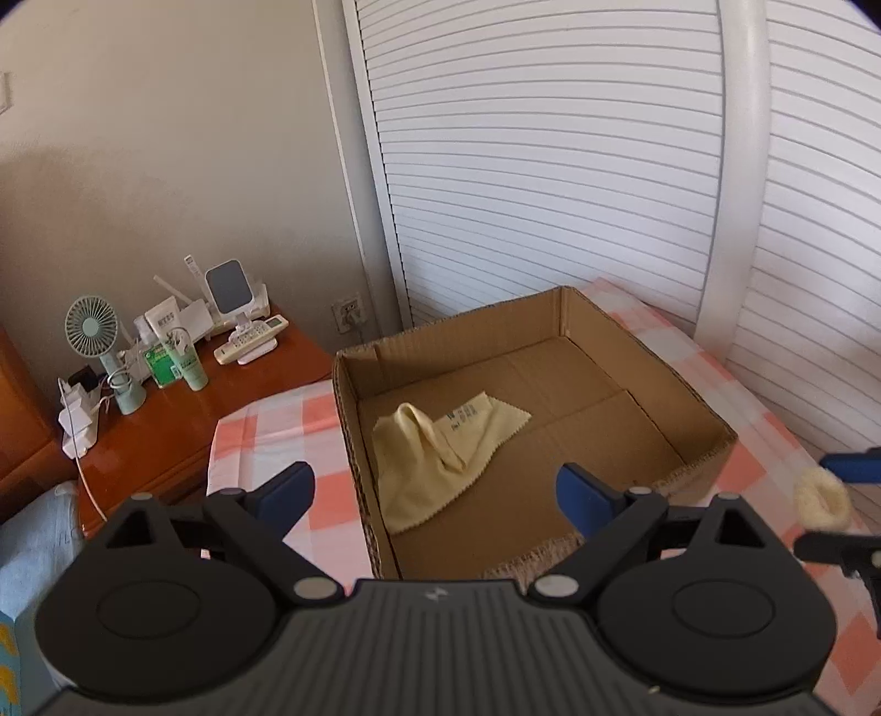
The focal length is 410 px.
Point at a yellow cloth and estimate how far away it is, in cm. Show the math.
Position in the image: (435, 457)
Edge pixels: (404, 402), (470, 486)
Apparent size = sqrt((470 - 404)^2 + (486 - 402)^2) = 107 px
Real size: about 8.5 cm
Depth = focal length * real size / apparent size = 410 * 8.5 / 107 = 32.6 cm
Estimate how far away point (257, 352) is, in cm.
62.8
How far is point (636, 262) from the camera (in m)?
0.50
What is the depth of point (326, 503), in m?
0.34
